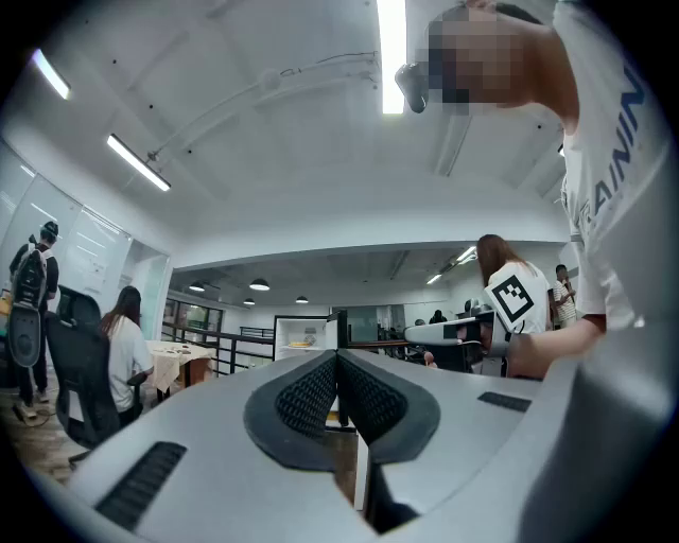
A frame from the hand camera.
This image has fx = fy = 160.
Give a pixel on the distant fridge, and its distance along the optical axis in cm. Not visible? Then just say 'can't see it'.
(301, 335), 119 centimeters
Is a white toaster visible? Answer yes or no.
No
